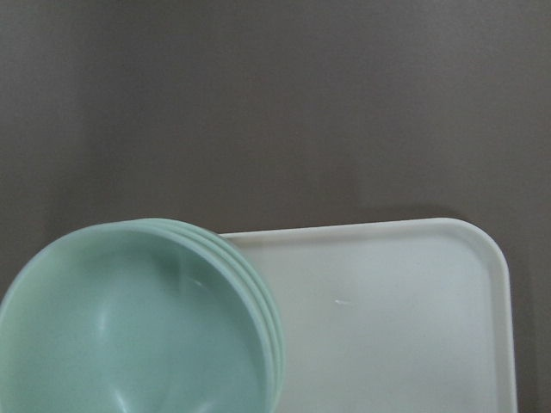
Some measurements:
depth of point (409, 203)
In inches, please. Digits only.
9.3
So how far away from us is point (282, 171) in this picture (inches)? Digits only.
9.8
What margin of depth does point (414, 362) have over point (46, 366) (inches)? Digits only.
1.2
Report the depth value at point (497, 22). In inches, please. Digits only.
8.9
Depth reading at point (353, 246) (inches)? Digits only.
9.5
Is point (529, 354) less than 7 in away from where the picture was taken?
no
Could you tell me how far apart point (353, 246) and point (46, 366) really are (inches)? Digits only.
7.1
